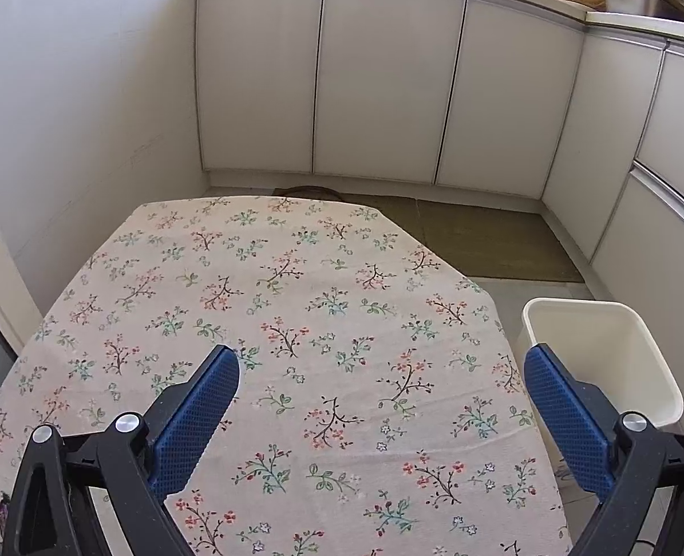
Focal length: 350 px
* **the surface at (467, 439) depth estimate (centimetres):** 29.6
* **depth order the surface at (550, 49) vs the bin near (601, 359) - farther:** surface at (550, 49)
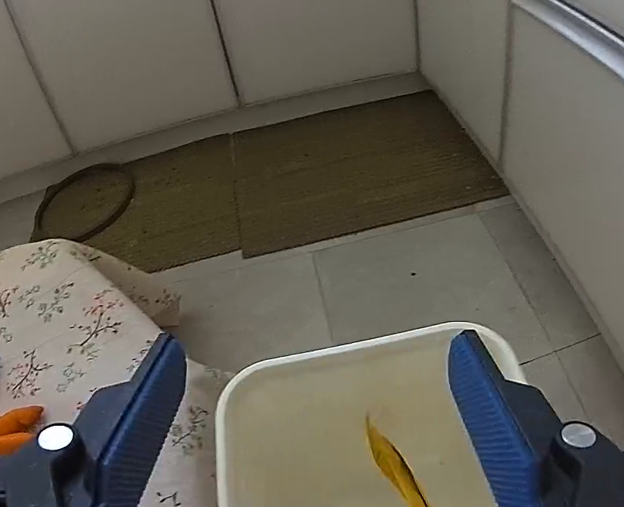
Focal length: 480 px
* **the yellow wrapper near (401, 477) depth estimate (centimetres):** 40.7
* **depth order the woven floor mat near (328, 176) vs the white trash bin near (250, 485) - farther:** woven floor mat
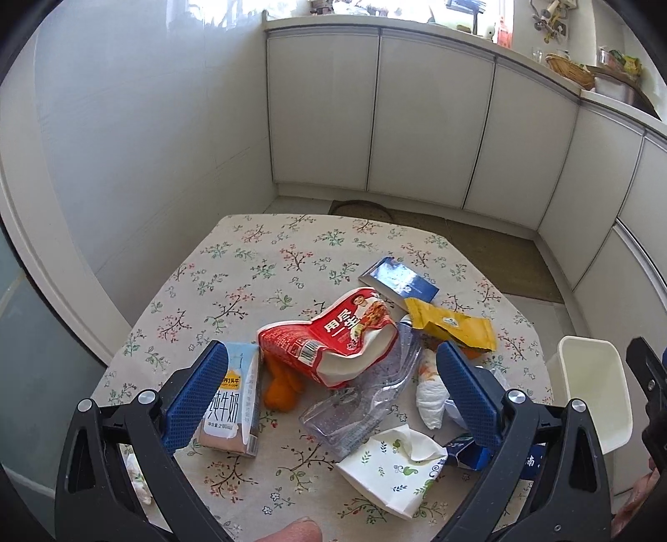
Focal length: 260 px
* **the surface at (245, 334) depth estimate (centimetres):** 31.1
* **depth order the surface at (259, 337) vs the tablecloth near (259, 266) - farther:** tablecloth near (259, 266)
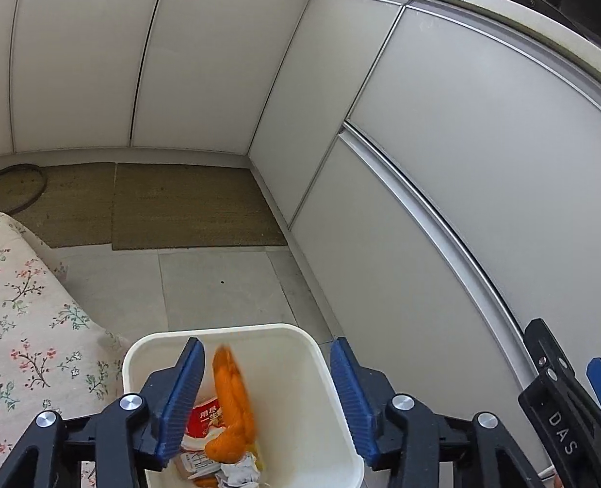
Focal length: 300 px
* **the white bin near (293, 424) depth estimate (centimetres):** 36.9
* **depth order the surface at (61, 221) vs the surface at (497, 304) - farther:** surface at (61, 221)
